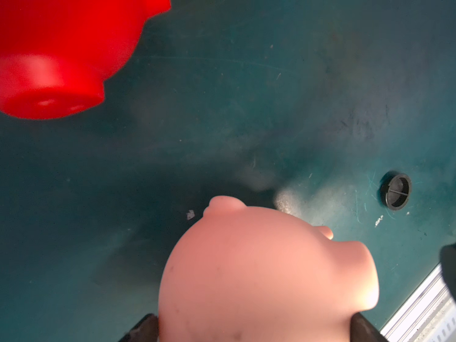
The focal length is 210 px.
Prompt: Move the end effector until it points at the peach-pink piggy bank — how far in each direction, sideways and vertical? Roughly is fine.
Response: right by 5 millimeters, up by 19 millimeters

